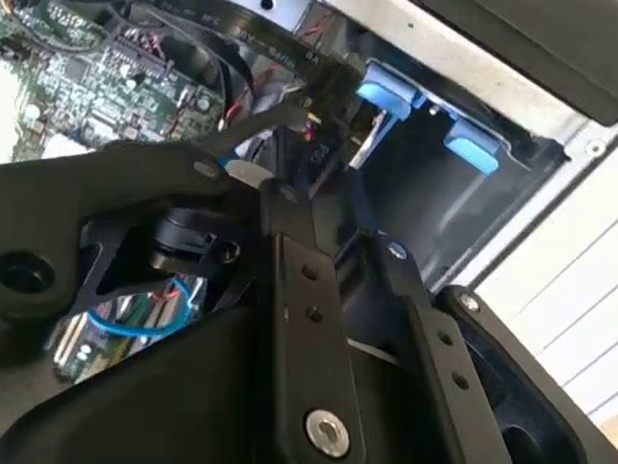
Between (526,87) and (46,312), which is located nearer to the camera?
(46,312)

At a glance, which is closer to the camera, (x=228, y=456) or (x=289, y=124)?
(x=228, y=456)

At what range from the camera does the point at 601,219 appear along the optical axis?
34.5 centimetres

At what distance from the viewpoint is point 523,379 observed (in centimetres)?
10.4

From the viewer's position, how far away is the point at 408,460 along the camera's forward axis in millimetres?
79

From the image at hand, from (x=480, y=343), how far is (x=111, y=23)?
260 mm

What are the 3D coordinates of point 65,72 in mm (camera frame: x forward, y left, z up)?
(294, 138, 90)

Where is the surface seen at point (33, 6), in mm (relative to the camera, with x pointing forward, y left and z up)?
(274, 148, 121)

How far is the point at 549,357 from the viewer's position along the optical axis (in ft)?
1.346

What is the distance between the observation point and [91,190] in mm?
87

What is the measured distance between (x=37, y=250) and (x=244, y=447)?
0.038m

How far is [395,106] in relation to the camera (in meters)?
0.153

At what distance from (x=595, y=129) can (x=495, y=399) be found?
81 mm

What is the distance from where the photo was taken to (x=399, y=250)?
0.126 m

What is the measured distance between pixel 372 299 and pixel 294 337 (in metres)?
0.038

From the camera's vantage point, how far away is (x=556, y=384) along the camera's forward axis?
106 millimetres

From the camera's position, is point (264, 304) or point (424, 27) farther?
point (424, 27)

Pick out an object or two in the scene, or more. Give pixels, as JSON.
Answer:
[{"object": "disk wire", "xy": [267, 120]}]
